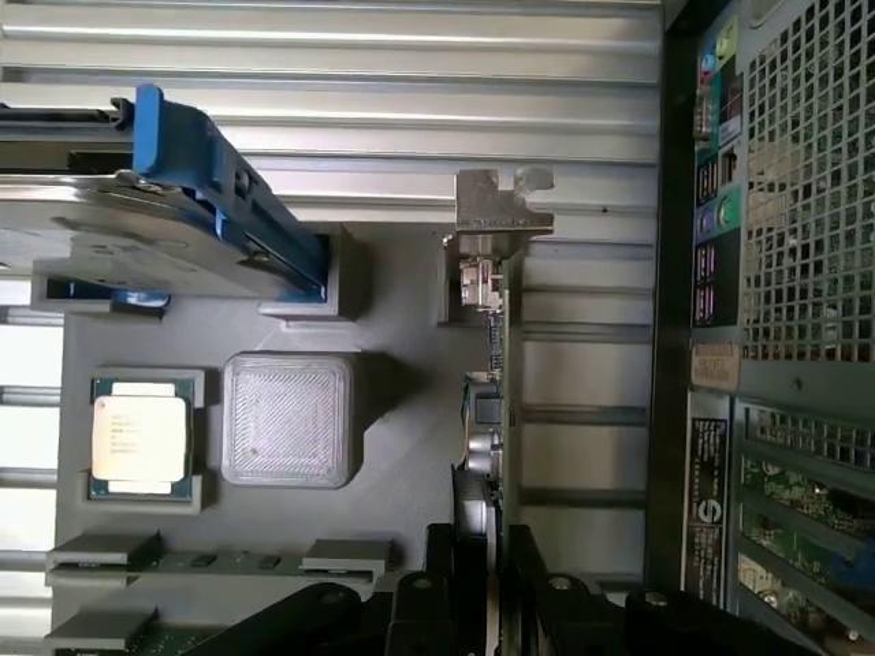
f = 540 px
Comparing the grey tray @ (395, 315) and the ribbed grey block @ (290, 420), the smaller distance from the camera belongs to the ribbed grey block.
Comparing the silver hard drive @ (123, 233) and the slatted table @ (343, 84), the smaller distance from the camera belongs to the silver hard drive.
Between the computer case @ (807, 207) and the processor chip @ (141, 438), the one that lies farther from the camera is the processor chip.
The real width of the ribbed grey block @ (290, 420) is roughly 1 in.
